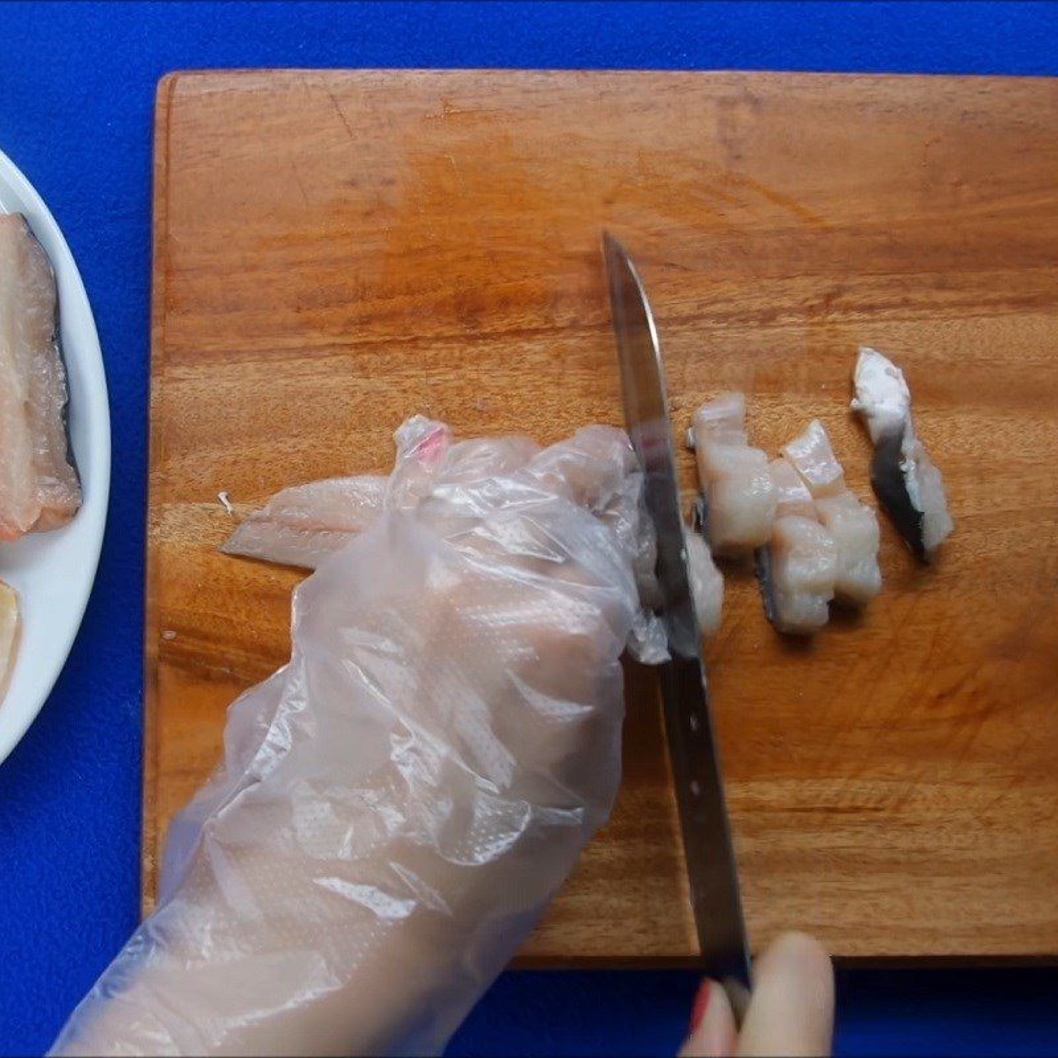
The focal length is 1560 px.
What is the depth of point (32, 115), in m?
0.606
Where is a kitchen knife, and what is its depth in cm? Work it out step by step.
Pixel: (683, 642)
Edges: (609, 234), (735, 1012)
Span in the image = sqrt((735 - 609)^2 + (1012 - 234)^2) = 788 px
True span ≈ 24.4 cm
Depth = focal length * true span / span in the image = 1560 * 24.4 / 788 = 48.3 cm
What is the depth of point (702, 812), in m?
0.477
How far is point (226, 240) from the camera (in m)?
0.533
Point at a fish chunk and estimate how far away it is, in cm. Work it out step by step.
Pixel: (899, 456)
Edges: (865, 345), (931, 557)
Span in the image = sqrt((931 - 865)^2 + (557 - 345)^2) = 222 px
True span ≈ 7.3 cm
Depth = focal length * true span / span in the image = 1560 * 7.3 / 222 = 51.3 cm
